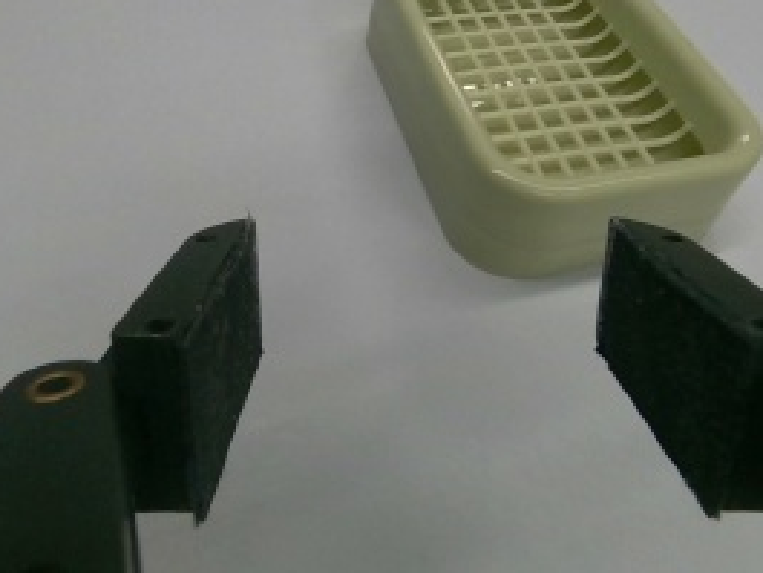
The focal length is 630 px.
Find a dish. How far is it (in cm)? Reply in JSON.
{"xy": [560, 99], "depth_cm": 20.2}
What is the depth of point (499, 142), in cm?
18.1
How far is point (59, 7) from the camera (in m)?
0.229
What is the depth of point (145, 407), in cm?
6.9
